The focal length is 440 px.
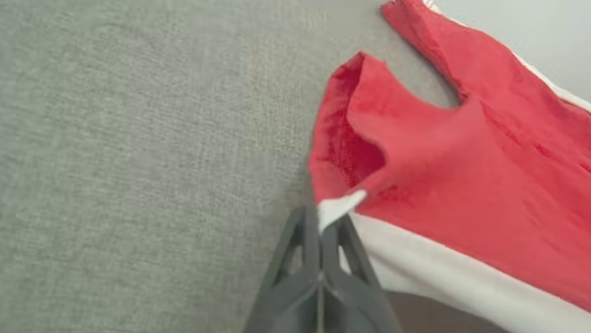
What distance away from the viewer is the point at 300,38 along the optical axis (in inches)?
9.24

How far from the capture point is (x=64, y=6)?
171mm

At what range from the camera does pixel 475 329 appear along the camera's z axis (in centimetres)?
16.8

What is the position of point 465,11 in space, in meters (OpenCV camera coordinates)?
(0.238, -0.216, 0.616)

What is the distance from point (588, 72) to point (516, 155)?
0.562m

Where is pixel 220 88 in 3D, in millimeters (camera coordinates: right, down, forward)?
(-30, -32, 181)

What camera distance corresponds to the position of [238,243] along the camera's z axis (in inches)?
5.60

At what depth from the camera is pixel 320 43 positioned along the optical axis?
24.1cm

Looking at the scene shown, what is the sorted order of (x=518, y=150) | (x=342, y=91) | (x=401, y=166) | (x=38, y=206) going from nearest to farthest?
1. (x=38, y=206)
2. (x=401, y=166)
3. (x=342, y=91)
4. (x=518, y=150)

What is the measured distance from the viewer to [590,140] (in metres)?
0.297

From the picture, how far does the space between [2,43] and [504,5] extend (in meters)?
0.636

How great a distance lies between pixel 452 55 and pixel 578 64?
1.659 ft

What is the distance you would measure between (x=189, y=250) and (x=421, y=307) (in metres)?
0.092

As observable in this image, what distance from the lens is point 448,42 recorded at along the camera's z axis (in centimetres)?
31.8

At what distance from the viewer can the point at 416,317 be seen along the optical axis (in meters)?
0.159

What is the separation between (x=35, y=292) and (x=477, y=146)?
201mm

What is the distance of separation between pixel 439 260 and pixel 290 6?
18.1 cm

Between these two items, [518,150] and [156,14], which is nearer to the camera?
[156,14]

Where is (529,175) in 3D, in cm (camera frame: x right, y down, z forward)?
(14.0, 0.6, 25.3)

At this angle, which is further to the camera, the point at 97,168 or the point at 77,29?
the point at 77,29

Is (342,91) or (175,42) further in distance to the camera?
(342,91)

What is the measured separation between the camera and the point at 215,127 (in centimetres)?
16.7

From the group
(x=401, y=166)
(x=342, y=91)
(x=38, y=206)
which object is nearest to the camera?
(x=38, y=206)
